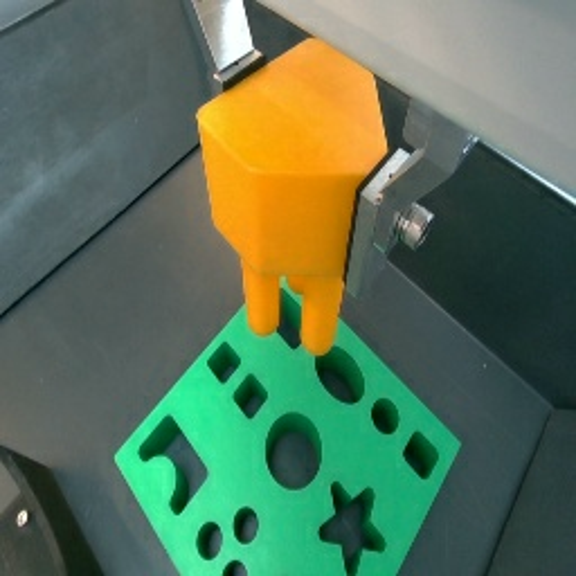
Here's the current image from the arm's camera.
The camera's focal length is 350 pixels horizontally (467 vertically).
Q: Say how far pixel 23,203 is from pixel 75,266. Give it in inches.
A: 3.2 inches.
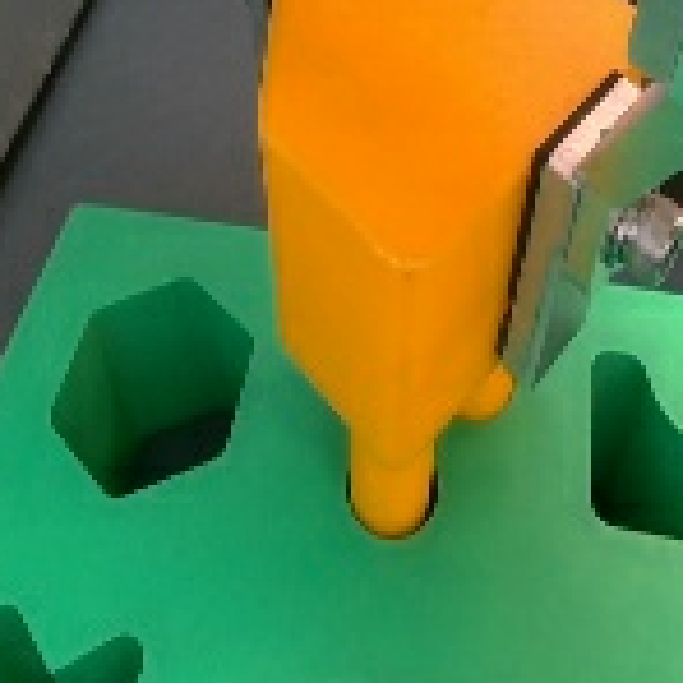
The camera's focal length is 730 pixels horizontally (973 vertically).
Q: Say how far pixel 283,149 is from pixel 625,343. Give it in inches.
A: 4.5 inches.
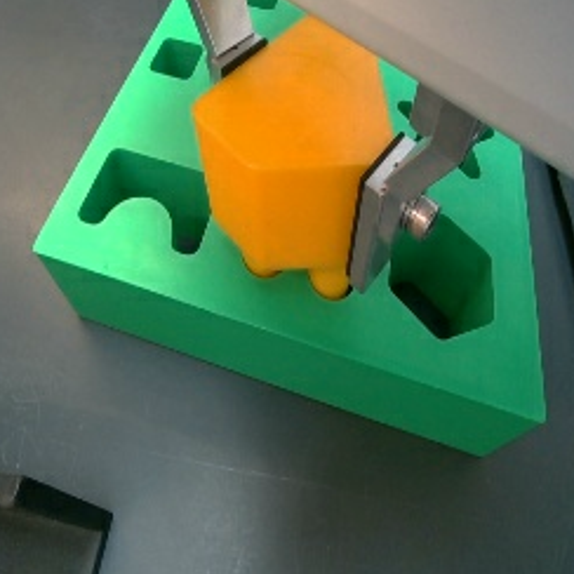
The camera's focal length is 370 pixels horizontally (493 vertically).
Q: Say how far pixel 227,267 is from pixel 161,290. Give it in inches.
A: 1.2 inches.
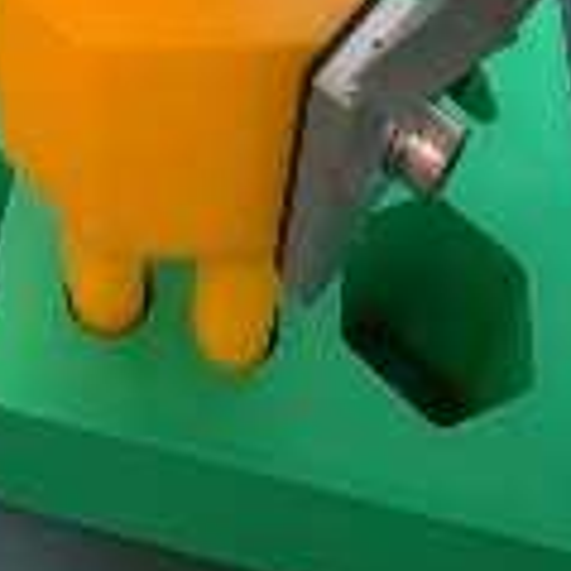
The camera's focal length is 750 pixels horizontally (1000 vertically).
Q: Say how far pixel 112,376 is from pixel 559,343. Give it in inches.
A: 4.4 inches.
